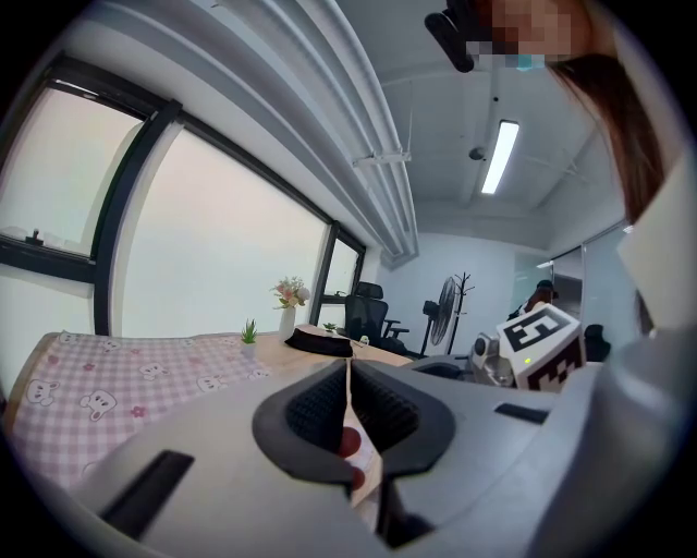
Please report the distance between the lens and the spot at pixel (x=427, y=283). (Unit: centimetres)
I'd say 302.1 centimetres.
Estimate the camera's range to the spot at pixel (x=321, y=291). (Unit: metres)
1.784 metres or so.
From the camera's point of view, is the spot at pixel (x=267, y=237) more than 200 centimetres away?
Nope
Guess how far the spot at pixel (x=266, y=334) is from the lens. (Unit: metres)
0.813 metres, roughly.
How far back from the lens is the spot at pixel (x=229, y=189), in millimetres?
The depth is 844 millimetres.
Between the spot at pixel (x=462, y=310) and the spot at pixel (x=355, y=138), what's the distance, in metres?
About 3.092 metres.
